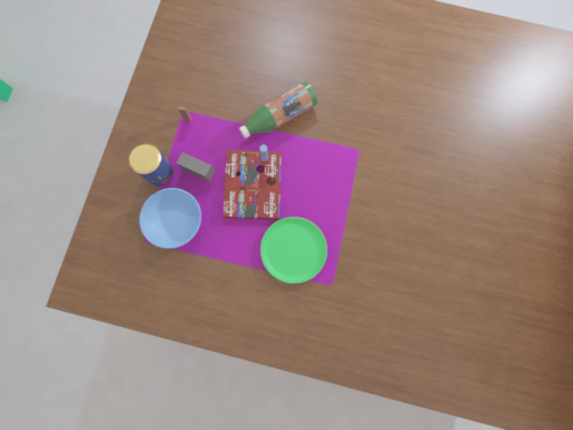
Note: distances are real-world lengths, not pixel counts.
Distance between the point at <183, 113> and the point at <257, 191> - 27.8 cm
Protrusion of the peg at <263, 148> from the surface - 7.0 cm
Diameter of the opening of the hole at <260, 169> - 2.2 cm
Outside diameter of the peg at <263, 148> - 1.7 cm
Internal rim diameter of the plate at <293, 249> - 16.1 cm
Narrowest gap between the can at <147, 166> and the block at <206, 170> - 2.2 cm
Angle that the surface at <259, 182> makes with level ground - 0 deg
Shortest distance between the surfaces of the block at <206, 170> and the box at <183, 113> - 10.8 cm
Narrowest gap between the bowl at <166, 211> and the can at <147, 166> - 2.6 cm
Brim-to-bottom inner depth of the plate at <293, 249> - 1.0 cm
